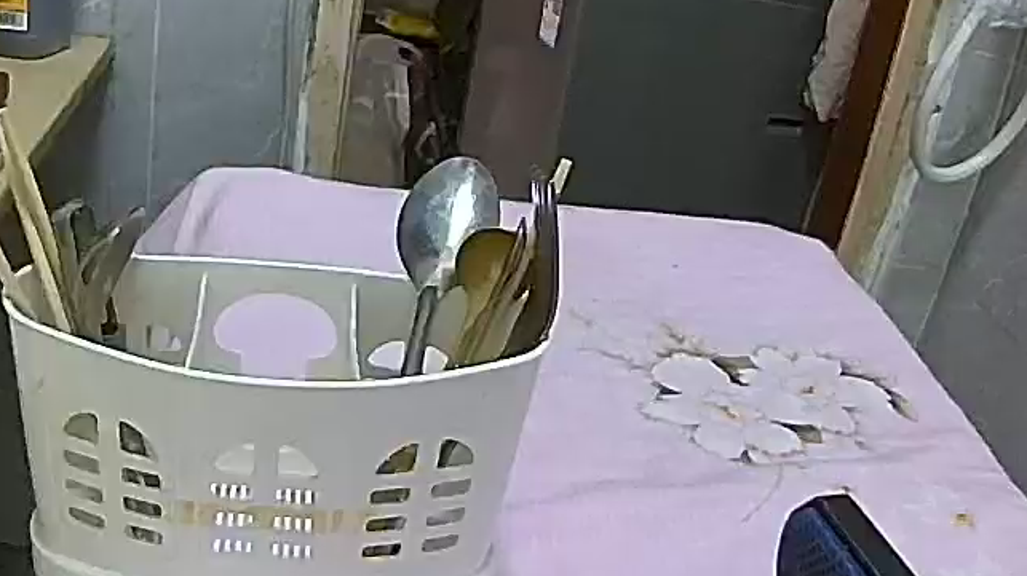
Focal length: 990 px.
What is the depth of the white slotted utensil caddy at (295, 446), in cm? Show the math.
Real span ≈ 17.3 cm
Edge pixels: (24, 429), (512, 461)
Span in pixels = sqrt((512 - 24)^2 + (461 - 429)^2) = 489 px
Distance = focal length * real span / span in pixels = 990 * 17.3 / 489 = 35.0 cm
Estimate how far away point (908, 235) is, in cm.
113.4
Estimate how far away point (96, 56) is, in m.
0.93
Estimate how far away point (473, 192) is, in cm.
36.9
